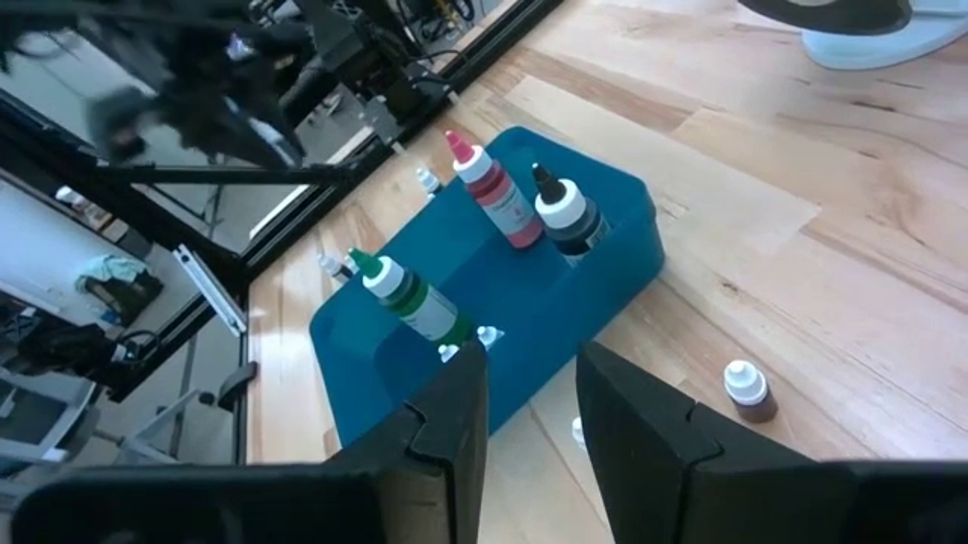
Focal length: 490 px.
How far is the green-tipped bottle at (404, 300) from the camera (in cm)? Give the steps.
Physical size: about 3.1 cm
Edges: (394, 312), (422, 280)
Size in pixels = sqrt((422 - 394)^2 + (312 - 280)^2) = 43 px
Depth = focal length * physical size / size in pixels = 490 * 3.1 / 43 = 35.3 cm
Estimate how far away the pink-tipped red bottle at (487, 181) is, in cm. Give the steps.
Physical size: about 11.7 cm
Edges: (447, 131), (535, 241)
Size in pixels = sqrt((535 - 447)^2 + (241 - 131)^2) = 141 px
Depth = focal length * physical size / size in pixels = 490 * 11.7 / 141 = 40.7 cm
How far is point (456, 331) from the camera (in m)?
0.389
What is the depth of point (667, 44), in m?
0.492
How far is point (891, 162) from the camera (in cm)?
29.2
